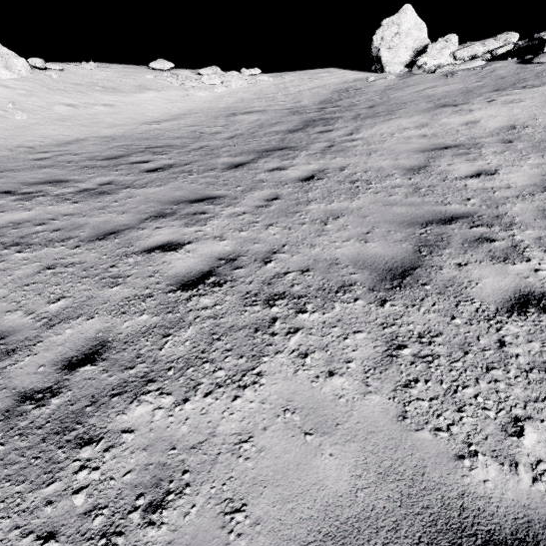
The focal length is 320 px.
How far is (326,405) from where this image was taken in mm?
2128

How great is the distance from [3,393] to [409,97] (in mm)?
15509

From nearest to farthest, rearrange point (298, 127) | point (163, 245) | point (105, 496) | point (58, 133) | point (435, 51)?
1. point (105, 496)
2. point (163, 245)
3. point (298, 127)
4. point (58, 133)
5. point (435, 51)

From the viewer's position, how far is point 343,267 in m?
3.63

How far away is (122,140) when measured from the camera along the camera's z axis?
467 inches

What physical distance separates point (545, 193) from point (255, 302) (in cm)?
510

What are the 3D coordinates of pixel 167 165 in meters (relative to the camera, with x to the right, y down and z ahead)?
(-2.84, -2.87, 8.65)

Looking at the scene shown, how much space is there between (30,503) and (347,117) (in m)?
13.1

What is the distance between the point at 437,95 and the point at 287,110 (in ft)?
20.0

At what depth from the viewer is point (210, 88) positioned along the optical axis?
20.1m

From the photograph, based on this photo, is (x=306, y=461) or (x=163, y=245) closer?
(x=306, y=461)

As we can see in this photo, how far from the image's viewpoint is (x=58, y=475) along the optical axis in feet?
6.00

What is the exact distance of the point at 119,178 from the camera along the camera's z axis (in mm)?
7676

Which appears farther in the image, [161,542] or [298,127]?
[298,127]

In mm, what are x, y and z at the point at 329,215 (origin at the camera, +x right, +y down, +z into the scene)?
(878, -889, 5000)

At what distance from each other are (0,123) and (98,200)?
11.0 m

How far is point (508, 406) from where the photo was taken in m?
2.05

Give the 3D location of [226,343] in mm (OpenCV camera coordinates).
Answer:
(-400, 605, 2682)

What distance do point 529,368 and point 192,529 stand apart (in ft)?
8.04

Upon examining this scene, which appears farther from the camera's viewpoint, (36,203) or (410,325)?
(36,203)

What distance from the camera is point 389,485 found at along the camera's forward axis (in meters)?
1.70

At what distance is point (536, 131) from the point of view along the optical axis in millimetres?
8019

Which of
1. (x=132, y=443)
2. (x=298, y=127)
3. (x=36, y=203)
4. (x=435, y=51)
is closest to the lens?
(x=132, y=443)
